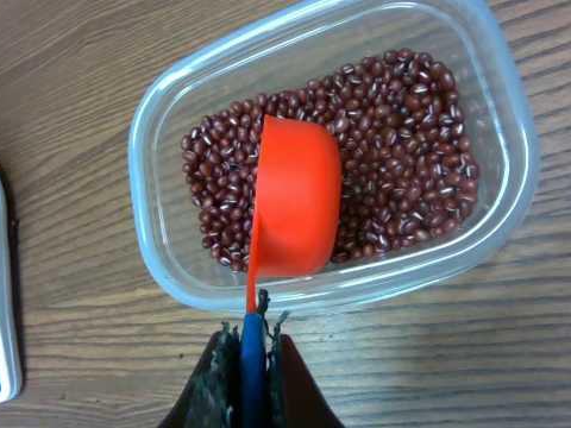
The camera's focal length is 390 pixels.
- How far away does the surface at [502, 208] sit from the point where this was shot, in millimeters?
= 129
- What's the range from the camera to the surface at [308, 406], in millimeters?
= 61
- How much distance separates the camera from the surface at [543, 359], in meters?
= 0.182
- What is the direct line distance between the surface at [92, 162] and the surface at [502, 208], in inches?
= 10.8
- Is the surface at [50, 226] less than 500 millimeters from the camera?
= yes
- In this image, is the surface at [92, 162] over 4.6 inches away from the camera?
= yes
